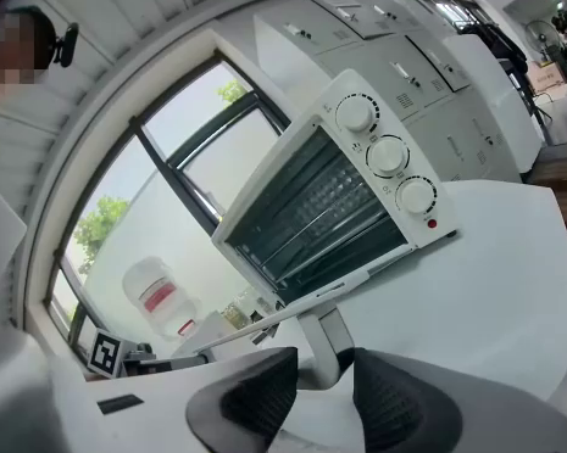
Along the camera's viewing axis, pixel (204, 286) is 145.6 cm out.
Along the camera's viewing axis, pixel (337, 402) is 13.9 cm out.
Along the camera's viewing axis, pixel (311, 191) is 32.3 cm out.
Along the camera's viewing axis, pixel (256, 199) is 35.1 cm out.
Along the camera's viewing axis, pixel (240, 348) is 93.9 cm out.
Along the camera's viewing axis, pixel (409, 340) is 14.0 cm out.
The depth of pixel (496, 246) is 12.8 cm.
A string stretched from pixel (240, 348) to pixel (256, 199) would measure 97.0 cm.
